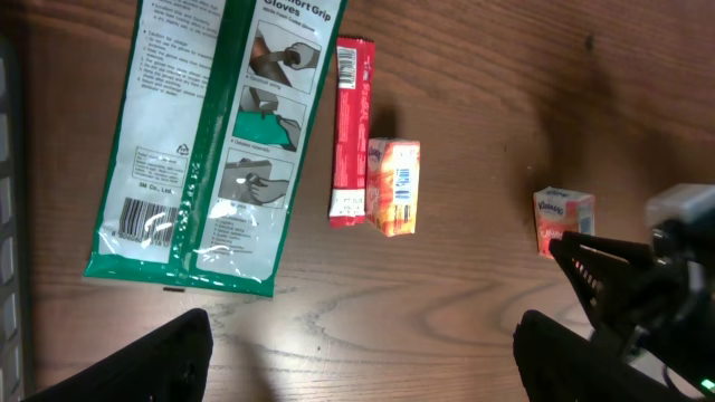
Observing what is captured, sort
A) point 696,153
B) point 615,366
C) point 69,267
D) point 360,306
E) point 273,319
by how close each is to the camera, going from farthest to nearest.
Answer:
point 696,153 > point 360,306 > point 273,319 > point 69,267 > point 615,366

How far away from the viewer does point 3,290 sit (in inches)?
8.36

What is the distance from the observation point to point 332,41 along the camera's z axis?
287mm

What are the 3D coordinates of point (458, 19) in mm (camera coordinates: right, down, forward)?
(87, -163, 322)

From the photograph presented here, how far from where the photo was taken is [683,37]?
40.4 centimetres

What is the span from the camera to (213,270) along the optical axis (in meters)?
0.287

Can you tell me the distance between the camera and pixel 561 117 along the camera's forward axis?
37.6cm

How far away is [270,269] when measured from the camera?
12.00 inches

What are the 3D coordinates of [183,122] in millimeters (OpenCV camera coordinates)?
(-127, -57, 259)

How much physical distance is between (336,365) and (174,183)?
22.8 centimetres

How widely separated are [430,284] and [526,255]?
0.390 ft

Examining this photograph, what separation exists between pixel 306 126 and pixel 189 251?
0.133 metres

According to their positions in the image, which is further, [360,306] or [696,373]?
[360,306]

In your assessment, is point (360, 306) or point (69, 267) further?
point (360, 306)

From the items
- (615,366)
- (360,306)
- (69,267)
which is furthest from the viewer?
(360,306)

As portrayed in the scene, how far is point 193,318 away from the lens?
3.43 inches

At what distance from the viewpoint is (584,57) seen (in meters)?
0.370

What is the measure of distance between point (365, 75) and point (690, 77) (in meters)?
0.402

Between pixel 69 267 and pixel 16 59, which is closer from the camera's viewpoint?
pixel 16 59

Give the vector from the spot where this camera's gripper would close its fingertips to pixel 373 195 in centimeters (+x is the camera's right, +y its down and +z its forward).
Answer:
(1.2, -3.9, 20.4)

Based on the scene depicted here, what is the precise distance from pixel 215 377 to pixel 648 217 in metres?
0.361

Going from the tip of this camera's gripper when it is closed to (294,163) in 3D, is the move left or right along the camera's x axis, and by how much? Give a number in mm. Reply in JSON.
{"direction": "left", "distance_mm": 52}

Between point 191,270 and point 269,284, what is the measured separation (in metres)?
0.063

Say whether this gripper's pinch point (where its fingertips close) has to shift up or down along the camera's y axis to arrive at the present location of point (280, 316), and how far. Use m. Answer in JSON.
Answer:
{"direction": "down", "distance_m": 0.070}

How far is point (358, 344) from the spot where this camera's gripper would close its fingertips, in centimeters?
28.5

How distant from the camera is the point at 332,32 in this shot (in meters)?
0.284

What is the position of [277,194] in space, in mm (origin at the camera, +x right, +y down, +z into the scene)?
(-66, -6, 291)
